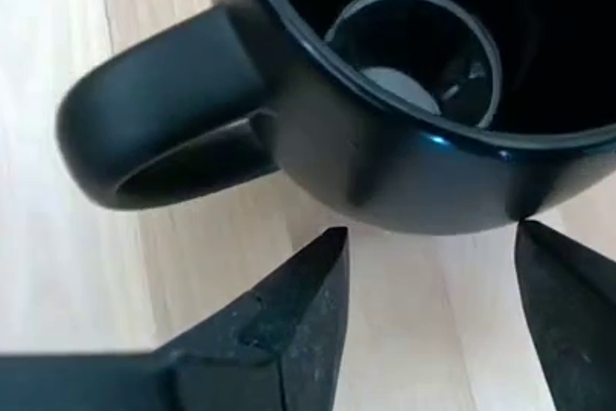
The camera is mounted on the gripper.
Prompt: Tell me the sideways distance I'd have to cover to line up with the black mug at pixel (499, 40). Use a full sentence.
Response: Seen from the wrist camera, the black mug at pixel (499, 40) is offset from the fingertips by 2.4 centimetres right.

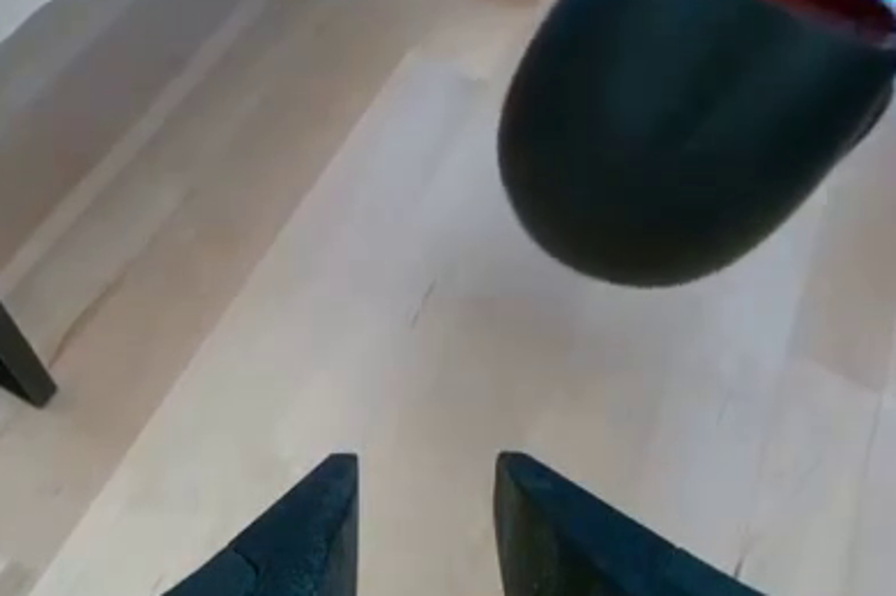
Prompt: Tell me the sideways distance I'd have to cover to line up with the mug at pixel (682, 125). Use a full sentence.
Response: Seen from the wrist camera, the mug at pixel (682, 125) is offset from the fingertips by 7.8 centimetres right.

